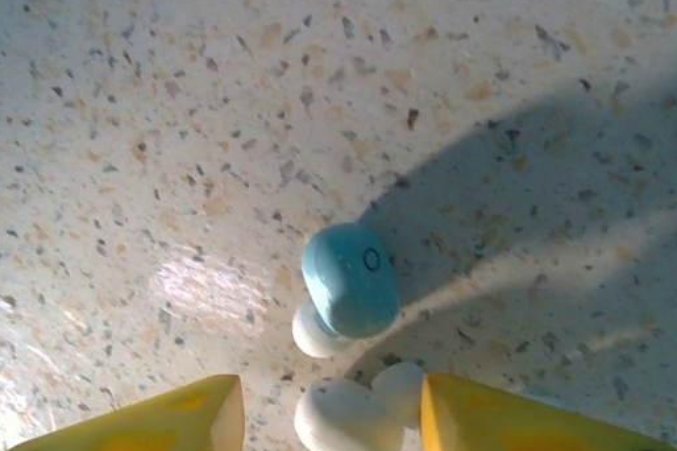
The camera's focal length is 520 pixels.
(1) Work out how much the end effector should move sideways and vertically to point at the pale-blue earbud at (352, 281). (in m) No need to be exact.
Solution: 0.00 right, then 0.02 up
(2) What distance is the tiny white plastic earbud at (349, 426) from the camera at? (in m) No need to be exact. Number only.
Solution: 0.10
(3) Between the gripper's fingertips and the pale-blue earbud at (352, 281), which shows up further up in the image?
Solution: the pale-blue earbud at (352, 281)
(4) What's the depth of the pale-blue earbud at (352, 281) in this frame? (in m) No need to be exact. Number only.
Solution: 0.09
